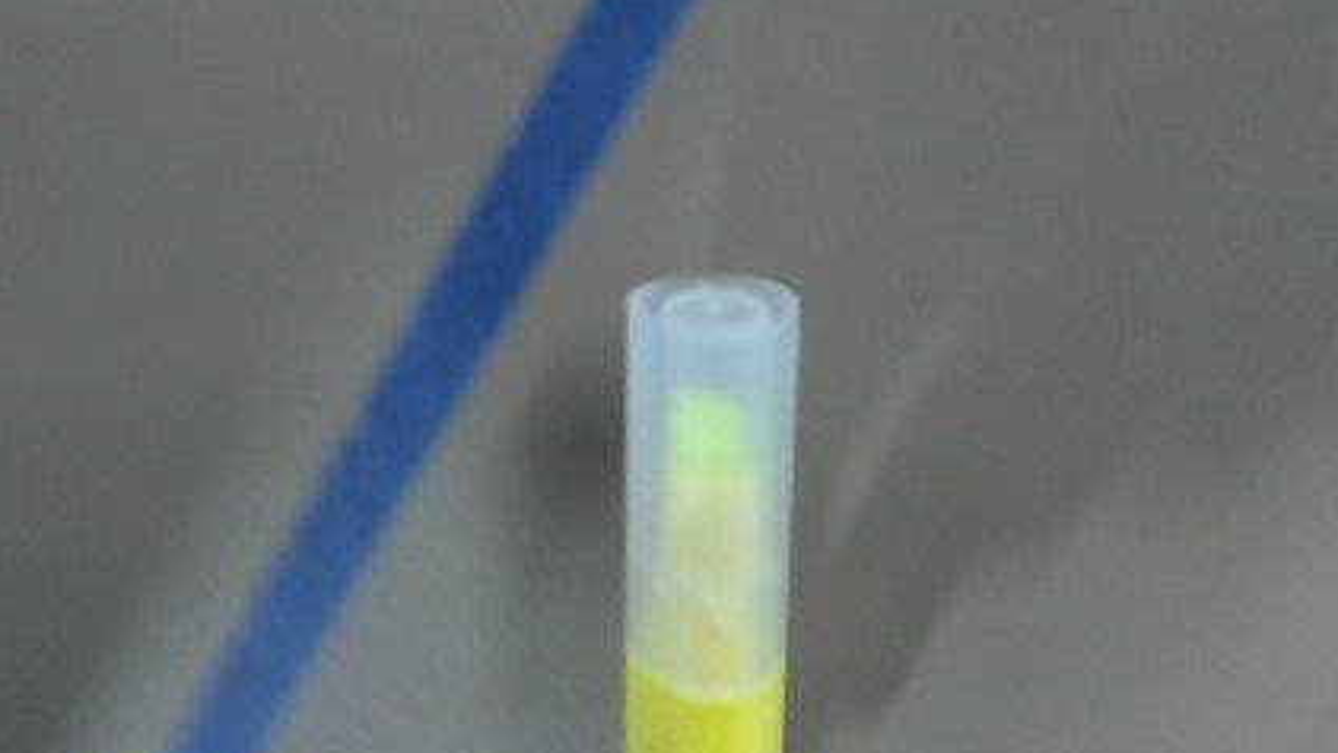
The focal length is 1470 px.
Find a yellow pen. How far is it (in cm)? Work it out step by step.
Location: (713, 341)
Edges: (627, 602), (786, 602)
Size in pixels = 786 - 627 = 159 px
Actual size ≈ 1.6 cm
Distance from the camera = focal length · actual size / size in pixels = 1470 · 1.6 / 159 = 14.8 cm
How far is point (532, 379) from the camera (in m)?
0.174
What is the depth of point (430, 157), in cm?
16.9
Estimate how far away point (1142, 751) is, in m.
0.184
